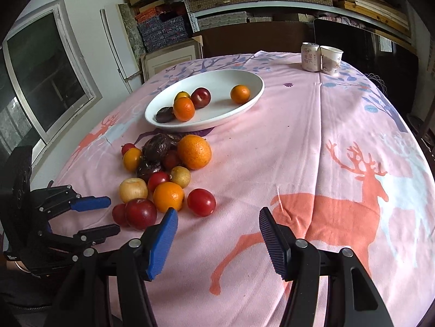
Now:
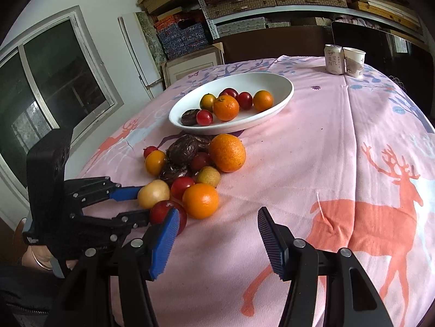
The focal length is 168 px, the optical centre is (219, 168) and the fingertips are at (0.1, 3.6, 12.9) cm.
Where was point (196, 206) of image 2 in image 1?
[166, 200]
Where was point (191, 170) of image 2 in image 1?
[164, 167]
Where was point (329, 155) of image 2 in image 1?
[293, 151]
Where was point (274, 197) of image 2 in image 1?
[237, 191]
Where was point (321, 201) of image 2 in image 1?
[281, 195]
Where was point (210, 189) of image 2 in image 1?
[177, 187]
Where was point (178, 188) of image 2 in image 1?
[153, 184]
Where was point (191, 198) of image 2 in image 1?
[160, 195]
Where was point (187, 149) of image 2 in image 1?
[159, 147]
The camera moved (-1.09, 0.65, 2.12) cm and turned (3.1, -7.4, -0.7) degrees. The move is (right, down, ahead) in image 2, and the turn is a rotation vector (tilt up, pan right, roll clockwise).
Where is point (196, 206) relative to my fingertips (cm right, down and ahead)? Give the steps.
In image 1: (166, 200)
Lens distortion: small
Corrected for the turn = (166, 200) rotated by (-3.1, 7.4, 0.7) degrees = (188, 208)
Shift in x = 188 - 196 = -8 px, too small to triangulate
Depth: about 15.6 cm
Right of the camera = (x - centre x) * depth / focal length = (196 - 219) * 15.6 / 168 = -2.1 cm
Down from the camera = (y - centre y) * depth / focal length = (206 - 168) * 15.6 / 168 = 3.5 cm
Offset = (right, down, depth) - fingertips = (-2.1, 3.5, 15.6) - (0.1, 3.6, 12.9) = (-2.2, -0.1, 2.7) cm
Would the fingertips close on that exact spot? no
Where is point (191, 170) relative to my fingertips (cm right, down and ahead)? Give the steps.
In image 1: (164, 167)
Lens distortion: small
Corrected for the turn = (164, 167) rotated by (-3.1, 7.4, 0.7) degrees = (187, 175)
Shift in y = 175 - 170 = 5 px, too small to triangulate
Depth: about 20.9 cm
Right of the camera = (x - centre x) * depth / focal length = (191 - 219) * 20.9 / 168 = -3.5 cm
Down from the camera = (y - centre y) * depth / focal length = (170 - 168) * 20.9 / 168 = 0.2 cm
Offset = (right, down, depth) - fingertips = (-3.5, 0.2, 20.9) - (0.1, 3.6, 12.9) = (-3.6, -3.4, 8.0) cm
Would the fingertips close on that exact spot? no
